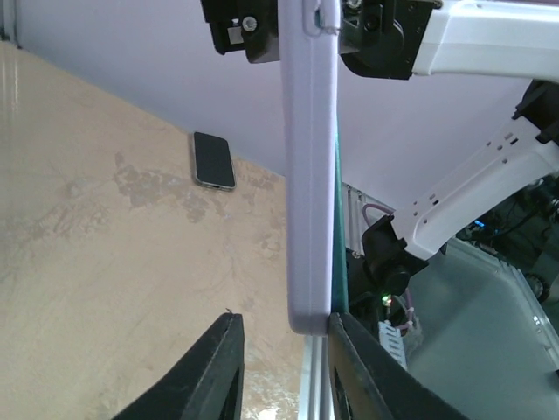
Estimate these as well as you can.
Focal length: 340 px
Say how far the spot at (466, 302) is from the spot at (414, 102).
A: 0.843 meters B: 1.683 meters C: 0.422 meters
C: 0.422 meters
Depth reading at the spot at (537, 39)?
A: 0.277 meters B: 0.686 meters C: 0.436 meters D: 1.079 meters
A: 0.277 meters
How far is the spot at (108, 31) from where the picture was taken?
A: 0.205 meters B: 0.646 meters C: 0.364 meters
B: 0.646 meters
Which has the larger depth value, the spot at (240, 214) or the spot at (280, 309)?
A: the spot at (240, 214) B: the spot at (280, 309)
A: the spot at (240, 214)
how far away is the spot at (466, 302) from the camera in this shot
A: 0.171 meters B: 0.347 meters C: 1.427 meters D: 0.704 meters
D: 0.704 meters
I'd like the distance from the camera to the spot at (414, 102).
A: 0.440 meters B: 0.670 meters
B: 0.670 meters
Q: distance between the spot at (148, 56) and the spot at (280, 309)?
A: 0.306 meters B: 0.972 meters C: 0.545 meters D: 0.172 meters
C: 0.545 meters
